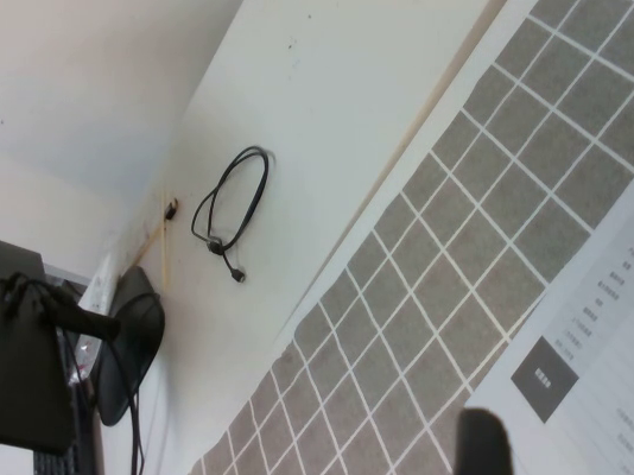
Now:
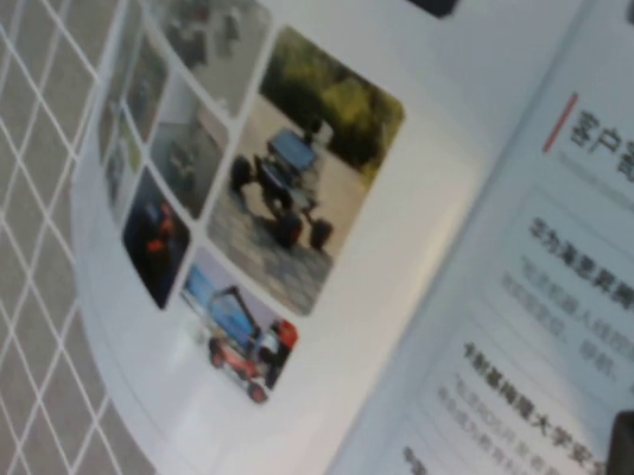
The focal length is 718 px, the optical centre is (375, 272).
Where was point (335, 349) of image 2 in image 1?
out of view
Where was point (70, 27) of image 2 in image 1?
[480, 293]
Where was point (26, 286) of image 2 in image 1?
out of view
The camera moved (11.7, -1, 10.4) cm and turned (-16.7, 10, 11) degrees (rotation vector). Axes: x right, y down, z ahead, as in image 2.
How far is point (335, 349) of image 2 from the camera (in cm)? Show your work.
Same point in image 1: out of view, so can't triangulate
Estimated depth: about 17.4 cm
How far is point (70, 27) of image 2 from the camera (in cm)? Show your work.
Same point in image 1: (480, 293)
Lens distortion: small
Without the rotation = (480, 293) rotated by (16.7, -10, -11) degrees = (337, 72)
Parallax in x = 337 - 70 = 267 px
Pixels from centre = 337 - 375 = -38 px
Depth = (focal length * move right - pixels from centre * move ahead) / parallax = (718 * 11.7 - (-38) * 10.4) / 267 = (8400.6 - (-395.2)) / 267 = 8795.8 / 267 = 32.9 cm
